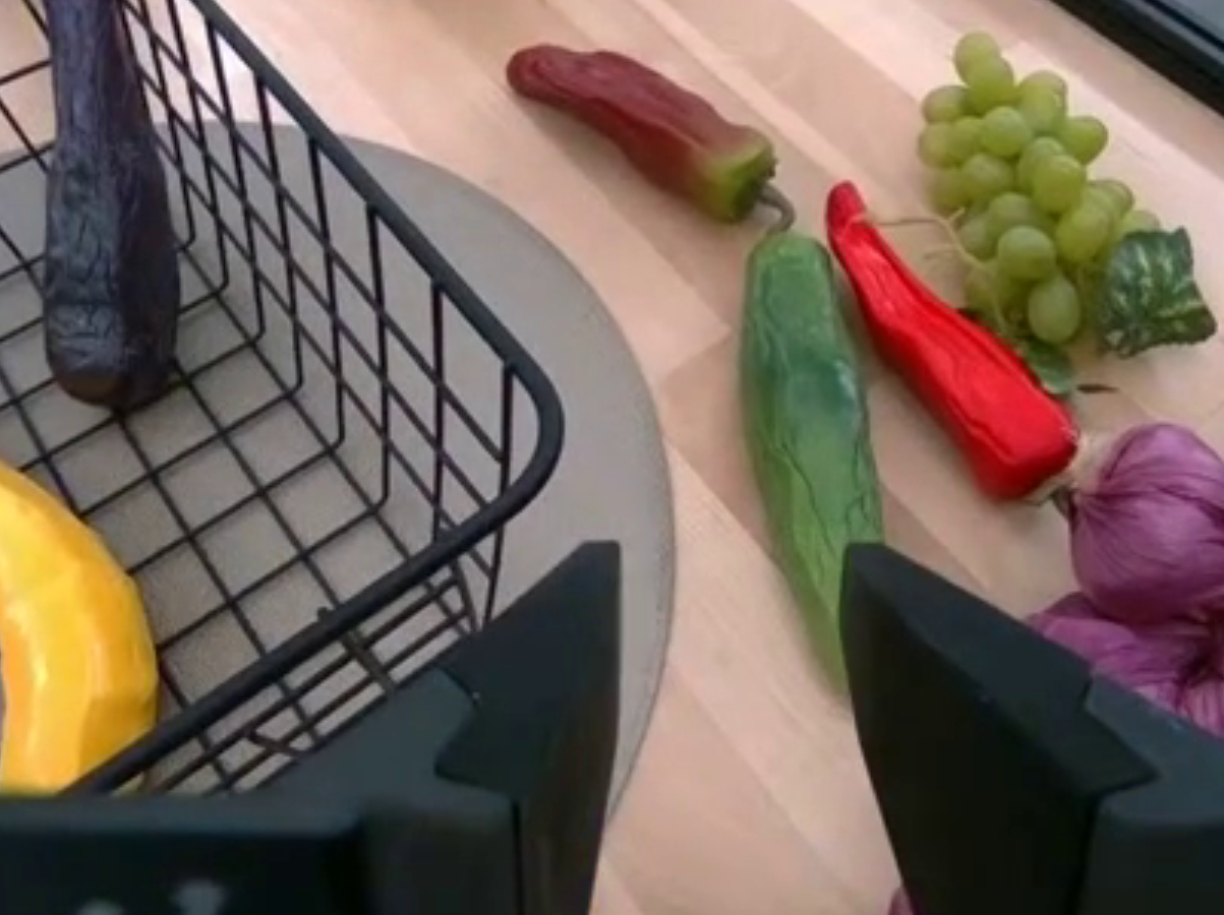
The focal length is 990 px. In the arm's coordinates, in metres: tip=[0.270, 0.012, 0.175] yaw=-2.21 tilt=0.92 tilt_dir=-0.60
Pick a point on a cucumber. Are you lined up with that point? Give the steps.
Cucumber: pixel (810, 443)
Going straight down, the gripper lands at: (726, 843)
Offset right in the picture ≈ 0.029 m
Offset up in the picture ≈ 0.109 m
Picture right, in the arm's axes = (cos(yaw), sin(yaw)) = (cos(-2.21), sin(-2.21)) = (-0.597, -0.803)
Picture up, in the arm's axes = (-sin(yaw), cos(yaw)) = (0.803, -0.597)
Move = offset right × picture right + offset up × picture up = 0.029 × (-0.597, -0.803) + 0.109 × (0.803, -0.597) = (0.070, -0.088) m
Goal = tip + move = (0.270, 0.012) + (0.070, -0.088) = (0.340, -0.076) m
Distance to move = √(0.070² + (-0.088)²) = 0.112 m
Lined up (within 0.02 m)? 0.112 ≥ 0.02, so no
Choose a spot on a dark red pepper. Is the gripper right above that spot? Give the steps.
Dark red pepper: pixel (639, 123)
Going straight down, the gripper lands at: (726, 843)
Offset right in the picture ≈ -0.026 m
Offset up in the picture ≈ 0.253 m
Picture right, in the arm's axes = (cos(yaw), sin(yaw)) = (cos(-2.21), sin(-2.21)) = (-0.597, -0.803)
Picture up, in the arm's axes = (-sin(yaw), cos(yaw)) = (0.803, -0.597)
Move = offset right × picture right + offset up × picture up = -0.026 × (-0.597, -0.803) + 0.253 × (0.803, -0.597) = (0.219, -0.130) m
Goal = tip + move = (0.270, 0.012) + (0.219, -0.130) = (0.489, -0.118) m
Distance to move = √(0.219² + (-0.130)²) = 0.255 m
Lined up (within 0.02 m)? 0.255 ≥ 0.02, so no
